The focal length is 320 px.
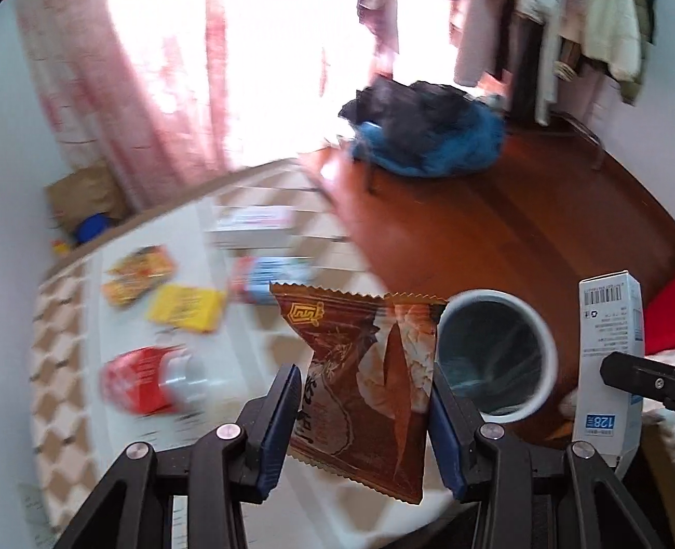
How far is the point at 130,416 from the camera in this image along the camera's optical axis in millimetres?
298

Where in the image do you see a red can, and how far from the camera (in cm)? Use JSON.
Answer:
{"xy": [148, 378], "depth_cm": 27.4}

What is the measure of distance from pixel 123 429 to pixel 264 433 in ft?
1.161

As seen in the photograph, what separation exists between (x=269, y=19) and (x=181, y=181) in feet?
1.977

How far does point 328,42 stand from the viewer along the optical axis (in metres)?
0.909

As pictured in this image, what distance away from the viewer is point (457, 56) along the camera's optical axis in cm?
84.3

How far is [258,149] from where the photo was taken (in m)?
1.088

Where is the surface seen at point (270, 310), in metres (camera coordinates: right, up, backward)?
(-0.081, -0.042, -0.376)

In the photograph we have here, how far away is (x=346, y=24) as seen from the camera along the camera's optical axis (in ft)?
2.856

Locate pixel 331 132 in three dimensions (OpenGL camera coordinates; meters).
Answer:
(-0.034, 0.604, -1.274)

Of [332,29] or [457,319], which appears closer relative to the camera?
[457,319]

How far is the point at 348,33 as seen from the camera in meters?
0.902

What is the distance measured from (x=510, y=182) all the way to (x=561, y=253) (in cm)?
39.1

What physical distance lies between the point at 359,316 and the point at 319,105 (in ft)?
4.021

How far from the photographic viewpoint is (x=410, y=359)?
0.089 m

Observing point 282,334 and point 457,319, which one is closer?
point 282,334

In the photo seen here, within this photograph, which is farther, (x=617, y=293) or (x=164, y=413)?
(x=164, y=413)

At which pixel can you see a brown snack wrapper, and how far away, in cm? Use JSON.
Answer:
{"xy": [371, 381], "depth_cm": 9.1}

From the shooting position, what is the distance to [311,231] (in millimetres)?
445
